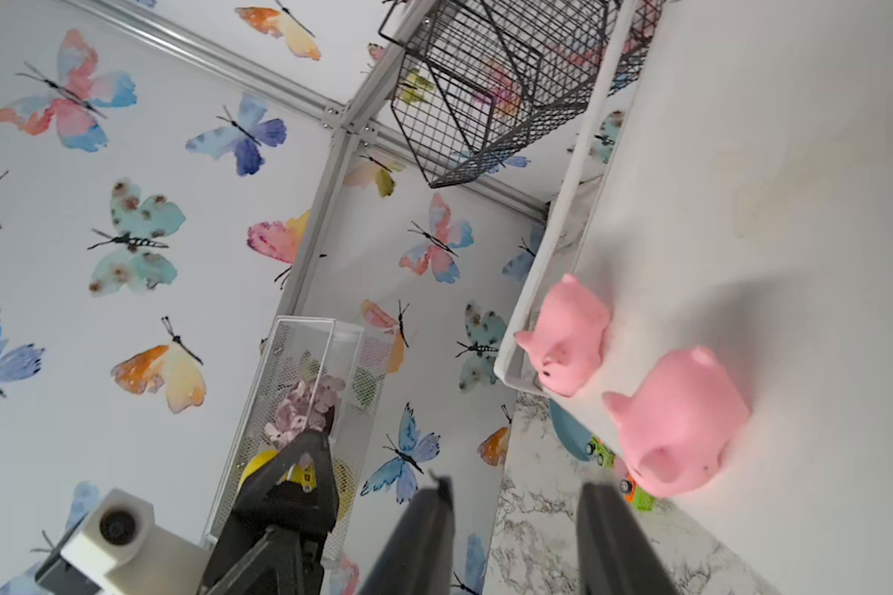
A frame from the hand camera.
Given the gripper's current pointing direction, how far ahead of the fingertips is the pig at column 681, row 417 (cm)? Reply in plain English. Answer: The approach-axis offset between the TCP and the pig at column 681, row 417 is 5.2 centimeters.
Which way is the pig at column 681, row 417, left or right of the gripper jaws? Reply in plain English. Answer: The lateral correction needed for the pig at column 681, row 417 is to the right.
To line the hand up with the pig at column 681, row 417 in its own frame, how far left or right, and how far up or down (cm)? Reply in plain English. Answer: The in-plane displacement from the gripper axis to the pig at column 681, row 417 amounts to 5.3 centimeters to the right and 2.8 centimeters down.
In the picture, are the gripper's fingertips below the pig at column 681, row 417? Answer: Yes.
